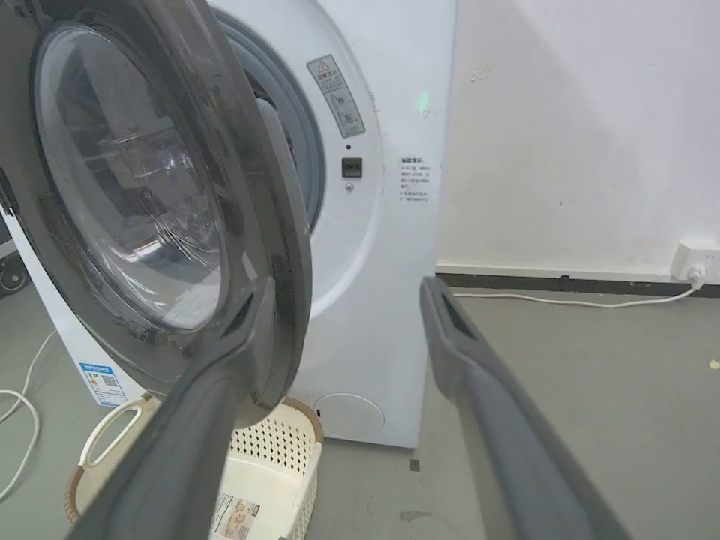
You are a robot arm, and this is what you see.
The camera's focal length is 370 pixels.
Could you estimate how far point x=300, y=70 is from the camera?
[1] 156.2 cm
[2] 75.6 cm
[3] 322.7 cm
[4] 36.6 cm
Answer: [4] 36.6 cm
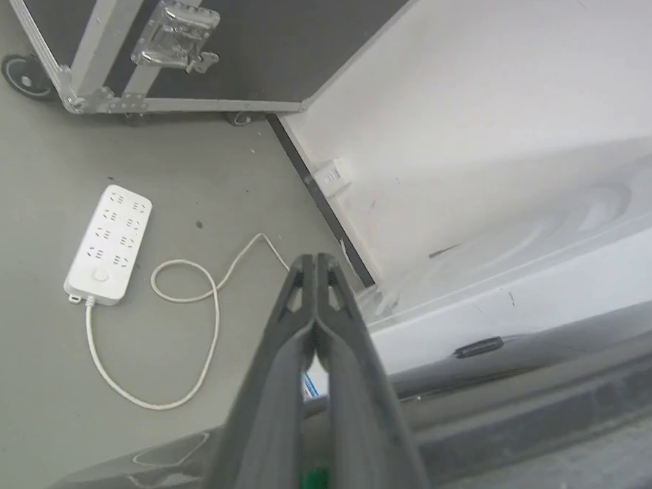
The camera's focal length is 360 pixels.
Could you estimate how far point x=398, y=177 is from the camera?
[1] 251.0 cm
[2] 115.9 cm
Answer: [2] 115.9 cm
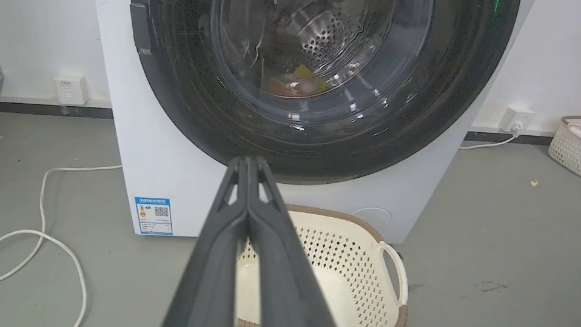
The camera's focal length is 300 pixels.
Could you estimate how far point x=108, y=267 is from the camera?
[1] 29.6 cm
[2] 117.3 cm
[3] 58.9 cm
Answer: [3] 58.9 cm
